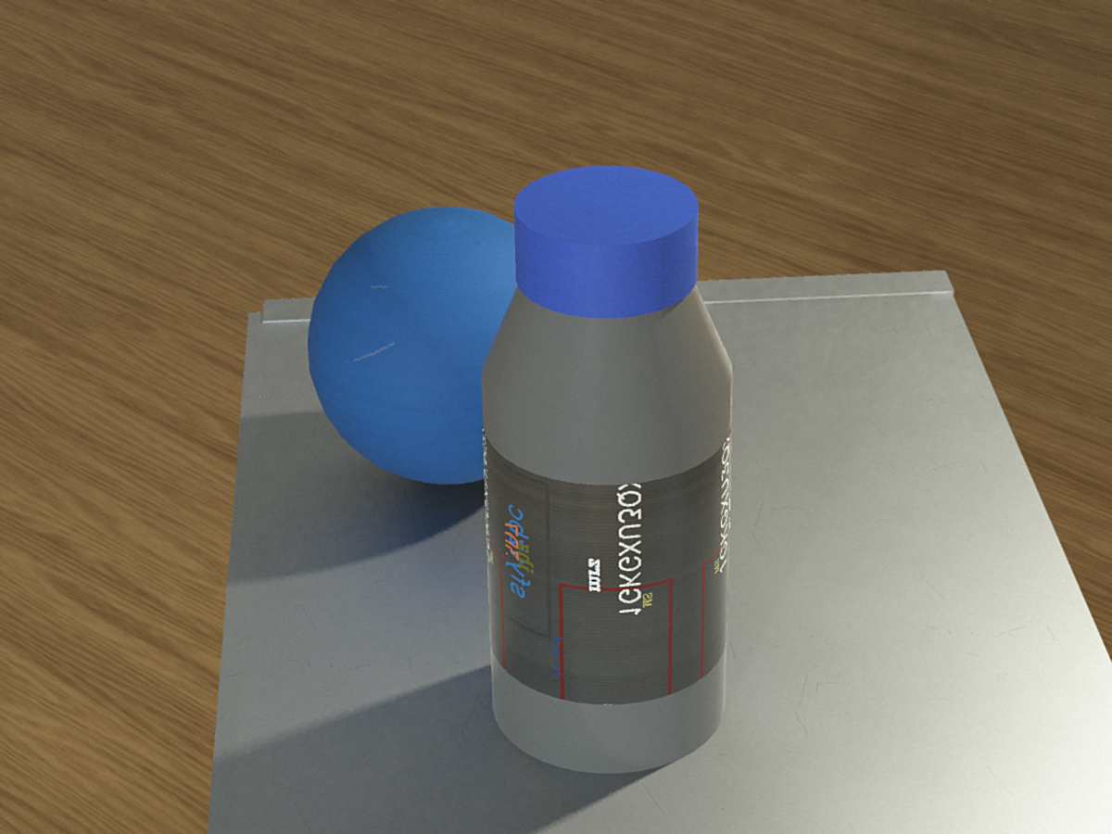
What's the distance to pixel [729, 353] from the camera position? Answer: 581 millimetres.
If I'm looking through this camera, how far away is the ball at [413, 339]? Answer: 499 millimetres.
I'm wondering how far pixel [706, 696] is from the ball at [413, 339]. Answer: 96 millimetres.
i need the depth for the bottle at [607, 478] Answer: 419 millimetres.
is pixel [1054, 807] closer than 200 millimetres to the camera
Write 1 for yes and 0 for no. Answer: 0
